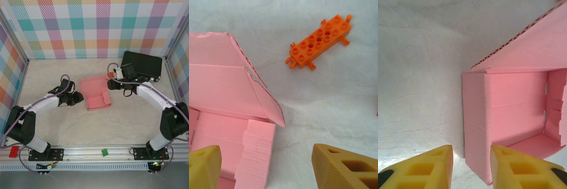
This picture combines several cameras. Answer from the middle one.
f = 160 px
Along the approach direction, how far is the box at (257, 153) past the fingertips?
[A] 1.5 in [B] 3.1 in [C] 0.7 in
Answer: B
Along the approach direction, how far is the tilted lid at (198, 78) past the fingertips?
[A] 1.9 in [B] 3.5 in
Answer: B
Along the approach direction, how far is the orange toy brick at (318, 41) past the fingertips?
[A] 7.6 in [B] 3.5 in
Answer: A
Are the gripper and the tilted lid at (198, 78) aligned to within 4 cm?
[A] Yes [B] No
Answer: B
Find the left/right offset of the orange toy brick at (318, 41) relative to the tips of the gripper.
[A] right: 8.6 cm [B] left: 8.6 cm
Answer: A
